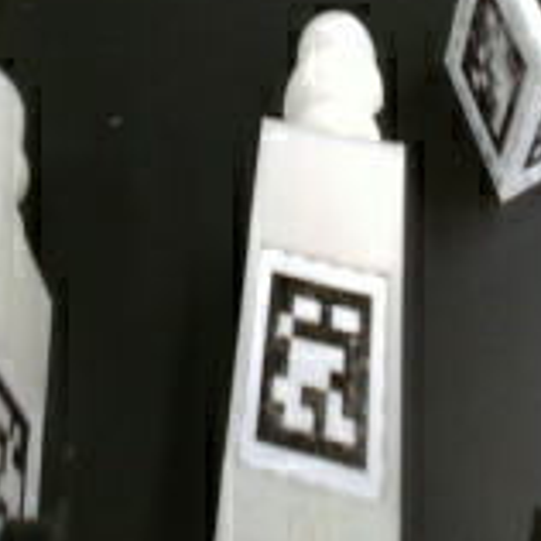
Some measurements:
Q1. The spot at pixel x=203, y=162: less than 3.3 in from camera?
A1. no

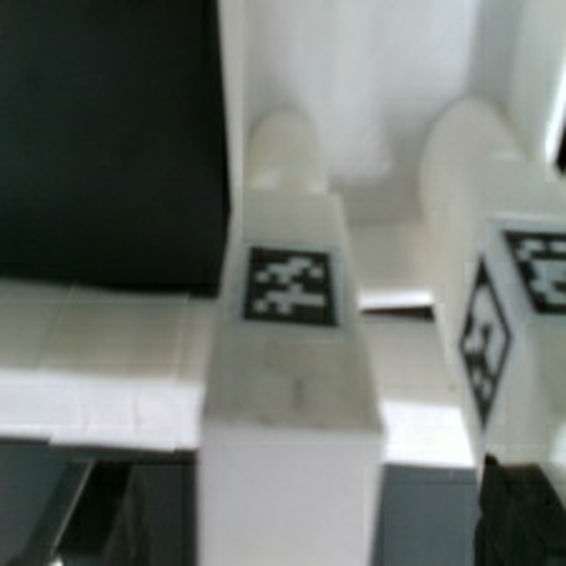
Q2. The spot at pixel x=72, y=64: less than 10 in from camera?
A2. yes

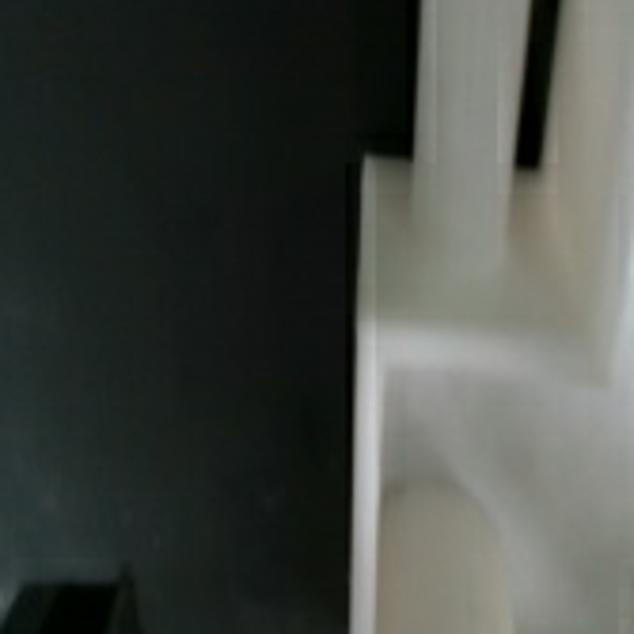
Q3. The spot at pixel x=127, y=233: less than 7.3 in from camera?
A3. yes

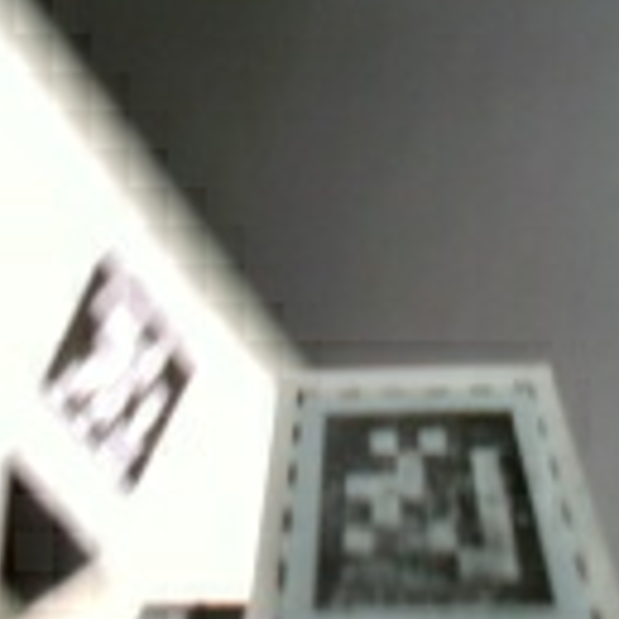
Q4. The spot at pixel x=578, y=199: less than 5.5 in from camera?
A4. no

